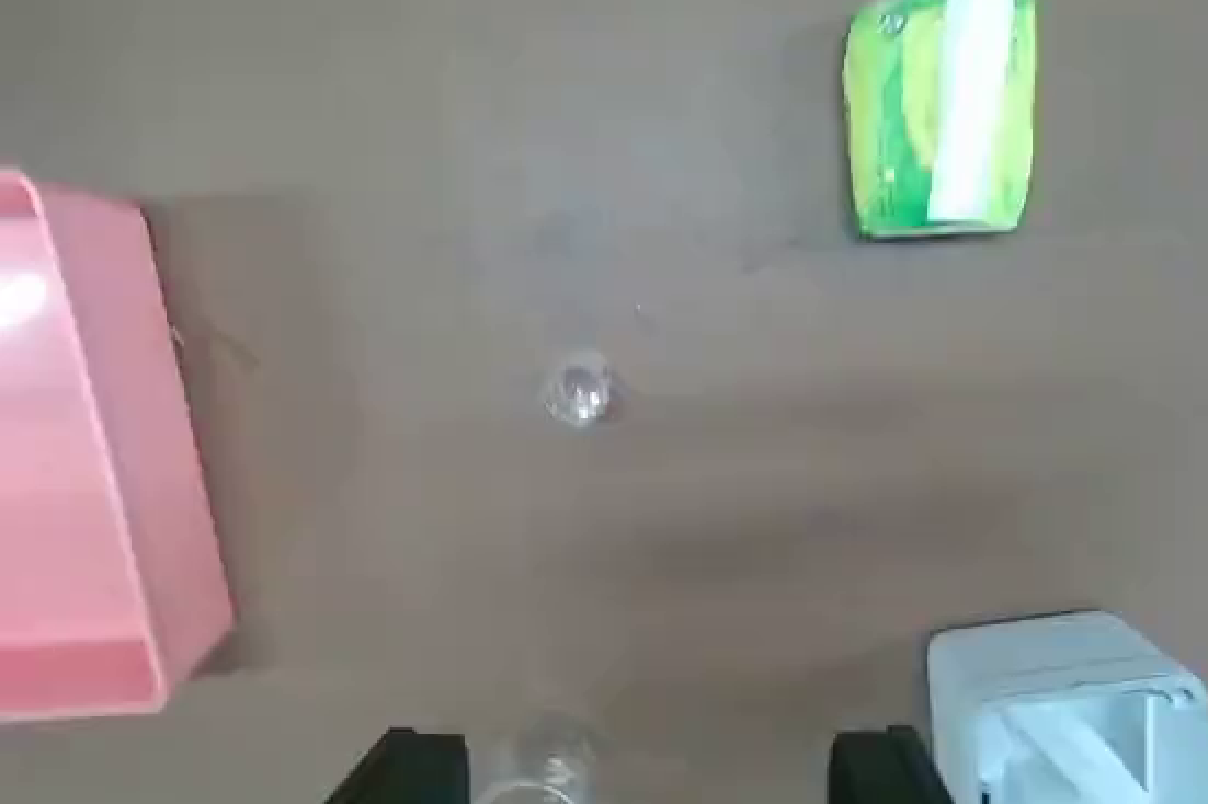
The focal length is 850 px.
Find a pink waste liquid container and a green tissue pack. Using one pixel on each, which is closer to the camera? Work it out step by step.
Pink waste liquid container: at (99, 564), depth ≈ 60.9 cm
Green tissue pack: at (937, 60), depth ≈ 46.5 cm
Comparison: 46.5 < 60.9
Answer: green tissue pack
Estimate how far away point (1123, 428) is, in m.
0.58
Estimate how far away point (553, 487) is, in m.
0.60
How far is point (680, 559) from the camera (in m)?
0.61
